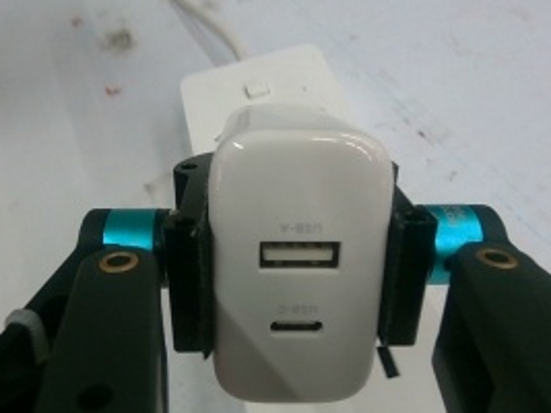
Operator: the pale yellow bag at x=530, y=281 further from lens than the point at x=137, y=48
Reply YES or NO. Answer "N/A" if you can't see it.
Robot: N/A
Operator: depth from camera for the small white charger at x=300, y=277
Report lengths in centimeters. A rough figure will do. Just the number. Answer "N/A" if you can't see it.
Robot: 6
